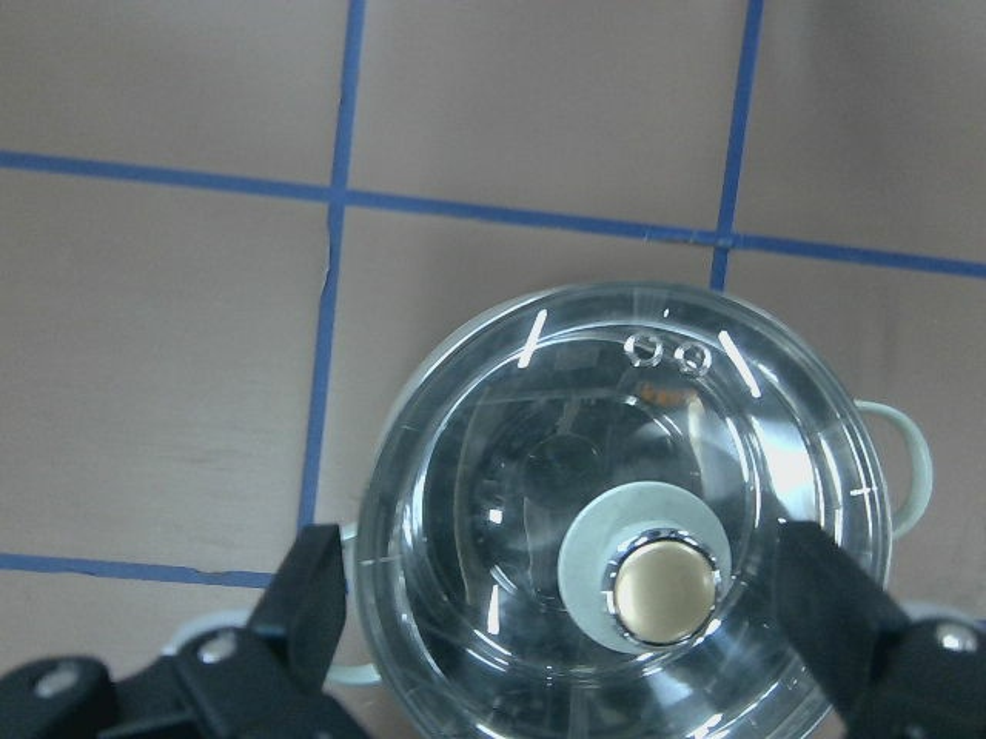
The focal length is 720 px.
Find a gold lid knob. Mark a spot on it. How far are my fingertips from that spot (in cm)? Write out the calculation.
Where the fingertips would meet: pixel (557, 541), depth ≈ 15.9 cm
Gold lid knob: pixel (666, 587), depth ≈ 26.2 cm
Forward = object depth − fingertip depth = 26.2 − 15.9 = 10.3 cm
Right of the fingertips ≈ 4.7 cm
Down from the fingertips ≈ 4.2 cm
Distance = √(forward² + right² + down²) = √(10.3² + 4.7² + 4.2²) = 12.1 cm
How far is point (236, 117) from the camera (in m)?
0.431
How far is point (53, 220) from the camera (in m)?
0.427
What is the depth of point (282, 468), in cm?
44.4
